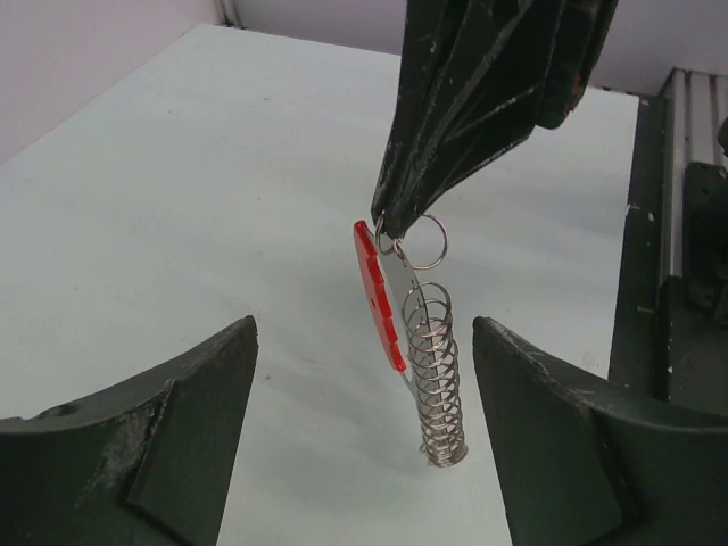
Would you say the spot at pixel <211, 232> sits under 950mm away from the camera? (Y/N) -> Y
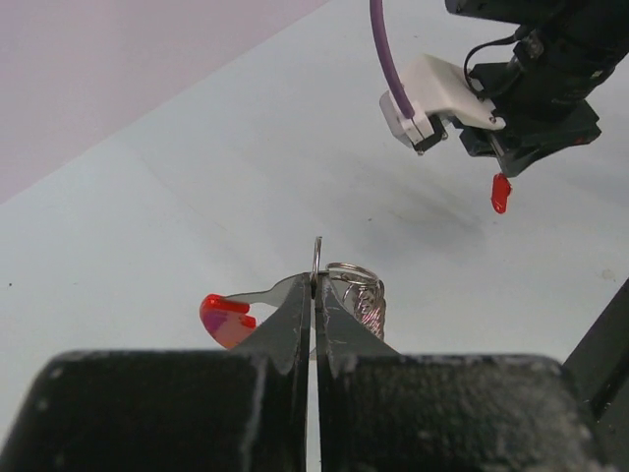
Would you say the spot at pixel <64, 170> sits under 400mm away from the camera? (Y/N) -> N
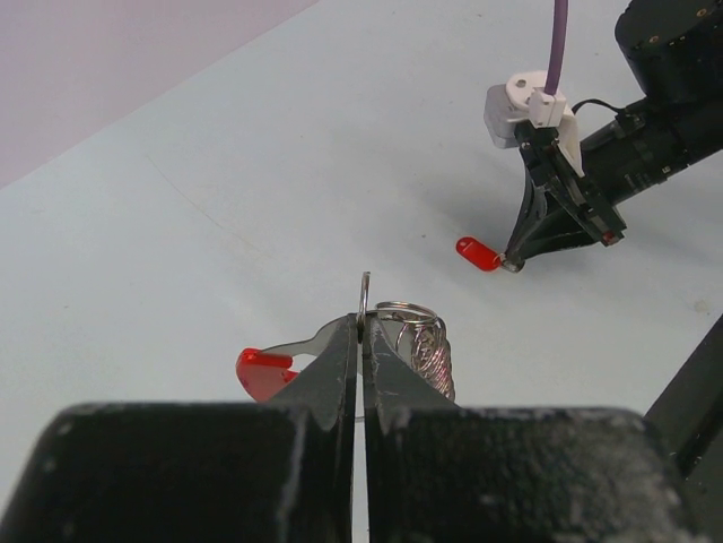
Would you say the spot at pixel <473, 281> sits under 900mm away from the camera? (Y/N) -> Y
